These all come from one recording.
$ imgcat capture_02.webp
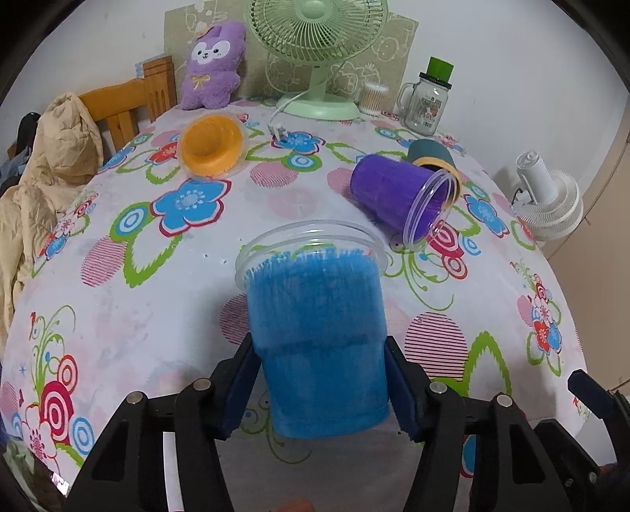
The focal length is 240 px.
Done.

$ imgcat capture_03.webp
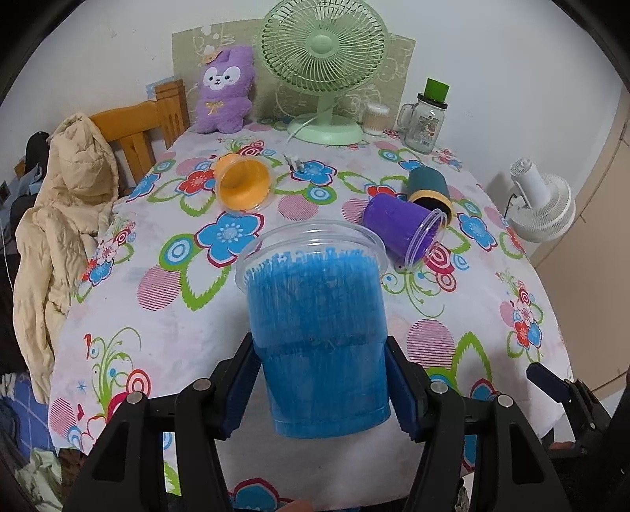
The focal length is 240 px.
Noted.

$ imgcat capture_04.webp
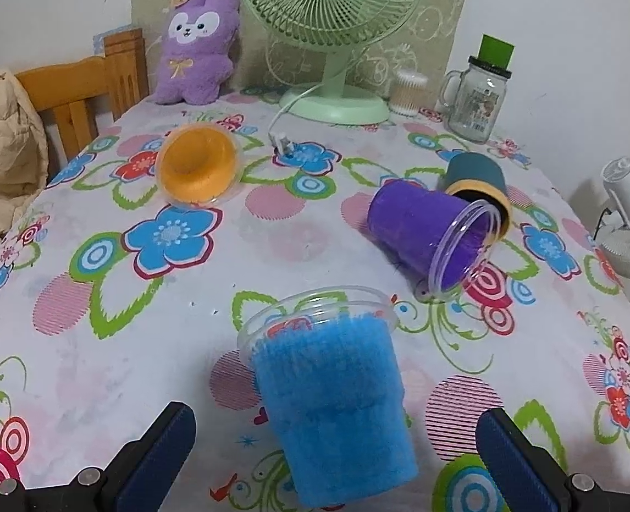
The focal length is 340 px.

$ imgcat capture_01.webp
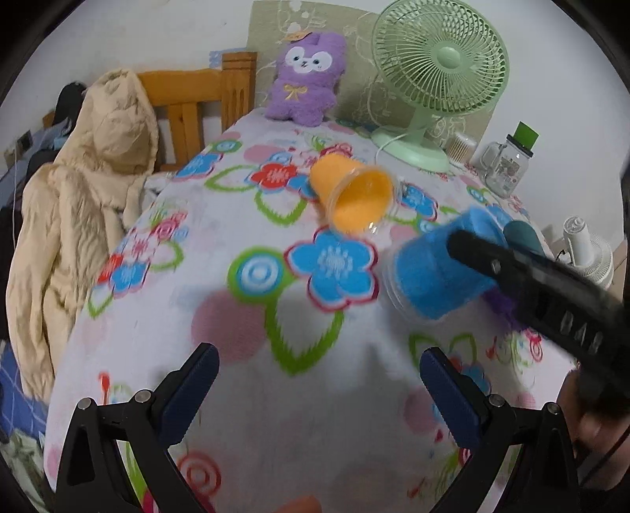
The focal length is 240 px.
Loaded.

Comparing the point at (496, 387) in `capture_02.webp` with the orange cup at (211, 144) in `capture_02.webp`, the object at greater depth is the orange cup at (211, 144) in `capture_02.webp`.
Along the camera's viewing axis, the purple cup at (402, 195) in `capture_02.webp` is 16.6 centimeters out.
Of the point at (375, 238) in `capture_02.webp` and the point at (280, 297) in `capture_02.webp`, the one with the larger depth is the point at (375, 238) in `capture_02.webp`.
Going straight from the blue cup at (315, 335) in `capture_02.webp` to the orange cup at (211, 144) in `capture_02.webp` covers 27.0 centimeters.
